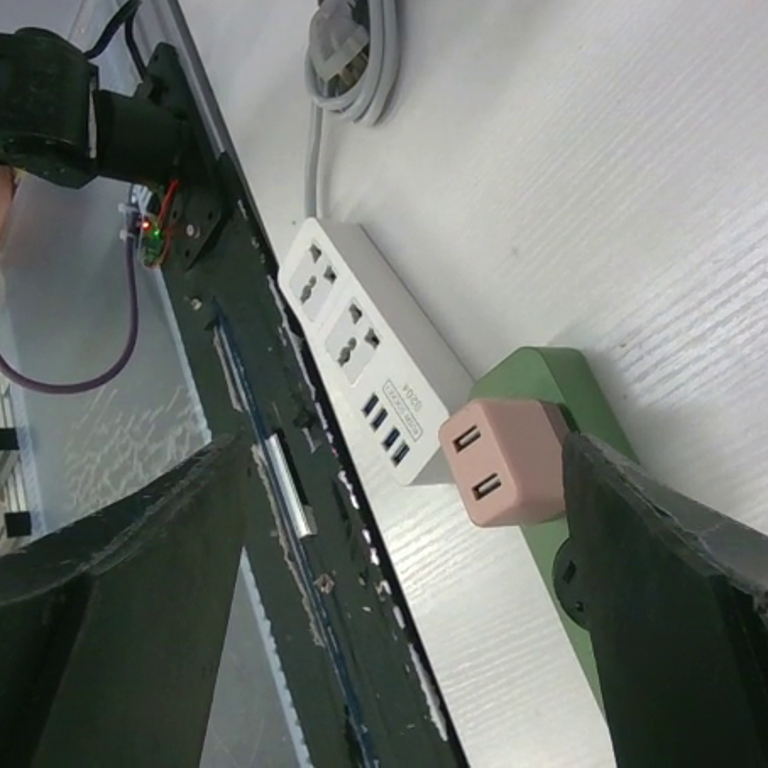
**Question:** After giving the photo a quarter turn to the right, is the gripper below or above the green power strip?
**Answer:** above

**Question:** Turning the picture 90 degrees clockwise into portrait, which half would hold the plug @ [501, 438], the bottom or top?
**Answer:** bottom

